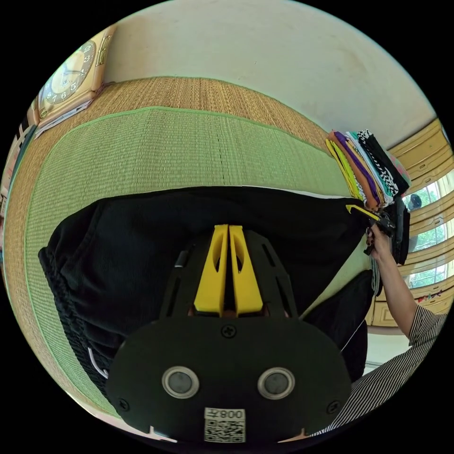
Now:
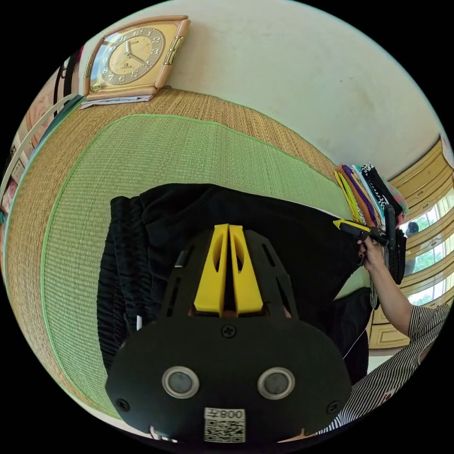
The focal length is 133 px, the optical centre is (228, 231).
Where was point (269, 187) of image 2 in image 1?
[222, 174]
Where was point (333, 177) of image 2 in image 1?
[324, 146]
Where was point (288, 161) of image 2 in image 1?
[258, 131]
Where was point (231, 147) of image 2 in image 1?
[168, 132]
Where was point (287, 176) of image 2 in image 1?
[254, 153]
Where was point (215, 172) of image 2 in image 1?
[139, 174]
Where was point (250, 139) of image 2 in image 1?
[199, 114]
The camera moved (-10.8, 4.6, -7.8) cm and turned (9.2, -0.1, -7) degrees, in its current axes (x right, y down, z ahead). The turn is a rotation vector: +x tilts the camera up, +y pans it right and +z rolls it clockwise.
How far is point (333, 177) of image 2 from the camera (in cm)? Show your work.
Same point in image 1: (324, 146)
Lens distortion: too large to triangulate
Depth ≈ 61.4 cm
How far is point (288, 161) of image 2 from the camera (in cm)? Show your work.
Same point in image 1: (258, 131)
Lens distortion: too large to triangulate
Depth ≈ 41.7 cm
